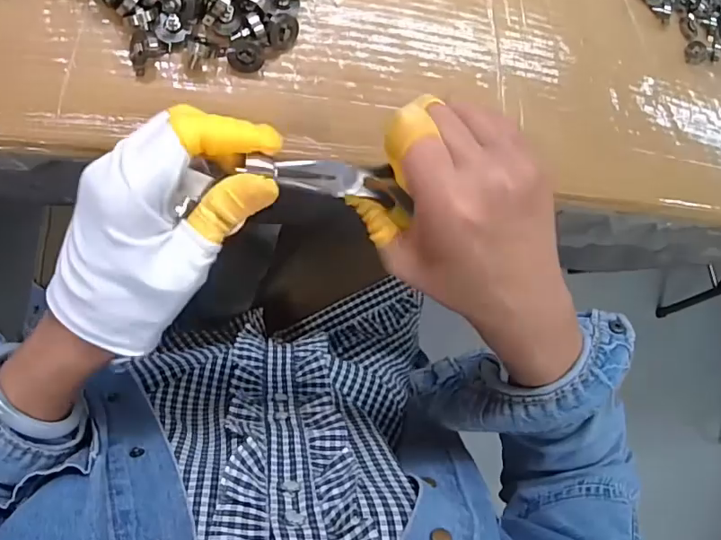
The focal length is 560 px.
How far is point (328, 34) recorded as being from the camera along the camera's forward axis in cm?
31.3

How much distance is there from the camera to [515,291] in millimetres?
261

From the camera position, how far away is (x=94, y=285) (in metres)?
0.224

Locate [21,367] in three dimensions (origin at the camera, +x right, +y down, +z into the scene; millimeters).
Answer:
(-179, 59, 256)

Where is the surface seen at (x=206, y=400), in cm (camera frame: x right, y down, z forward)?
(-10.9, 9.9, 39.1)

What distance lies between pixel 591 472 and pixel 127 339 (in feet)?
1.026

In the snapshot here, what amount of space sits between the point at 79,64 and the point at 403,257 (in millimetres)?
210

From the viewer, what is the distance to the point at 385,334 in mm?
526

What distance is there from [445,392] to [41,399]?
0.873ft

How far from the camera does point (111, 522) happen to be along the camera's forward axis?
0.241 meters

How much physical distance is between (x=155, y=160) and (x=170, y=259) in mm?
45

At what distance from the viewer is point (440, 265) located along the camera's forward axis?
0.256m

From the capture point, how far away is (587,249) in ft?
1.439

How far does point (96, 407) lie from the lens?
334 mm

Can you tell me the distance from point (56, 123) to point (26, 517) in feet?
0.737

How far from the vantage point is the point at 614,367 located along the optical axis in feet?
1.051

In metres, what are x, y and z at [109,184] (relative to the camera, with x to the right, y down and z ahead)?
(-0.105, -0.035, 0.213)
